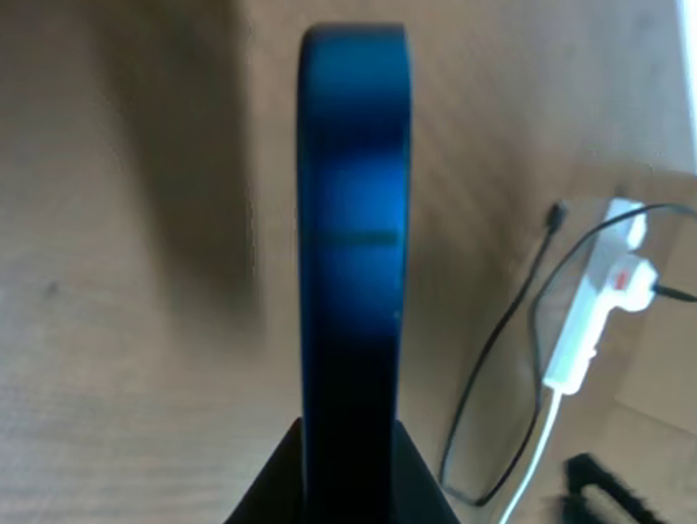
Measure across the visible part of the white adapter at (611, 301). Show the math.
Actual size ≈ 19.4 cm
Edges: (577, 391), (645, 215)
Size in the image = √((645 - 577)² + (391 - 215)²) = 189 px
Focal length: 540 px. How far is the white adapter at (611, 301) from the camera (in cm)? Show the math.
Distance = focal length × actual size / size in the image = 540 × 19.4 / 189 = 55.4 cm
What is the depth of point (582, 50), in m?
0.39
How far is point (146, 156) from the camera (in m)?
0.17
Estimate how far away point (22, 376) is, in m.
0.16
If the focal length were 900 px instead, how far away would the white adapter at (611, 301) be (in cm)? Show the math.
Distance = focal length × actual size / size in the image = 900 × 19.4 / 189 = 92.4 cm
